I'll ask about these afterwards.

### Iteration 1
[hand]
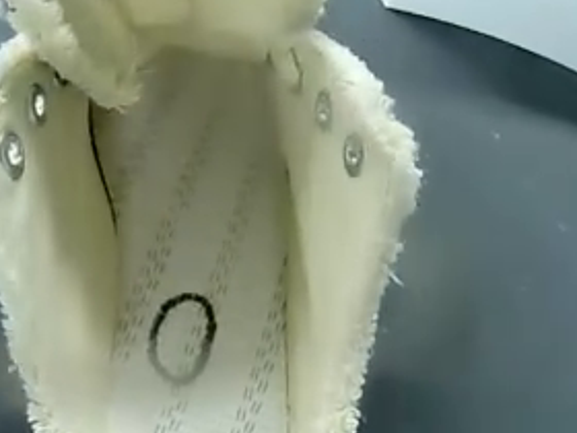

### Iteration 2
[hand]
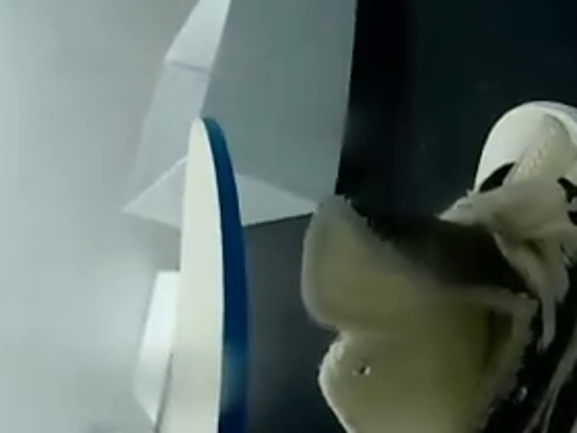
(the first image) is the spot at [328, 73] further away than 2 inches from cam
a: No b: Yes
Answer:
b
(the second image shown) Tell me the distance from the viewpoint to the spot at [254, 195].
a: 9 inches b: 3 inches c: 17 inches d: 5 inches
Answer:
c
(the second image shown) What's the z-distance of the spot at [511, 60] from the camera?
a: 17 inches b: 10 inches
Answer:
b
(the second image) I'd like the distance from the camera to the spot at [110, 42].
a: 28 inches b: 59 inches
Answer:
b
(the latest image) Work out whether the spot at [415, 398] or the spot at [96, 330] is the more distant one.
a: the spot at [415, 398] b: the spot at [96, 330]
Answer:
b
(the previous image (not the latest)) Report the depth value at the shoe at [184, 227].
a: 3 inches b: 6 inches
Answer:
b
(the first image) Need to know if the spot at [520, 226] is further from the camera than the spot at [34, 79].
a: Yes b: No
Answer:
a
